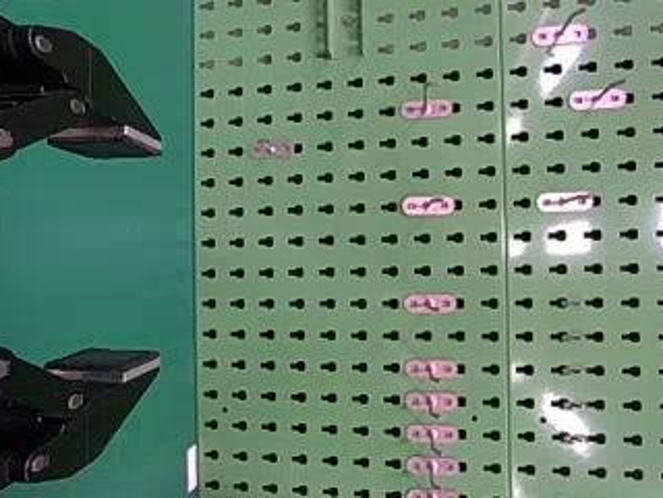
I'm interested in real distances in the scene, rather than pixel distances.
How far is the spot at pixel (548, 102) to the spot at pixel (274, 399)? Tell me briefly.
Roughly 0.634 m.
Would you say the spot at pixel (659, 160) lies more than 1 m from where the camera is?
No
How far does the camera sit from the spot at pixel (647, 258)? Tell me briefly.
It's 0.617 m away.
Quick check: how far is the spot at pixel (577, 135) from the spot at pixel (647, 258)? Tell me briefly.
0.202 m
Estimate how far from the lens the spot at pixel (274, 399) is. Tell me briefly.
Its depth is about 0.738 m.
